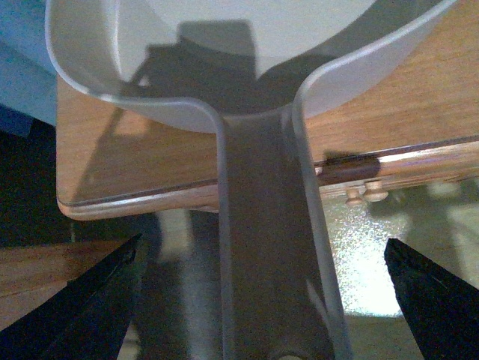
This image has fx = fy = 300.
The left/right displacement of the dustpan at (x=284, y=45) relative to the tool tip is 19 millimetres to the right.
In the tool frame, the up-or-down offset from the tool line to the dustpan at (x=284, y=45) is 52 millimetres up.
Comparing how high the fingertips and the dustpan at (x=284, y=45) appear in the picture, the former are lower.
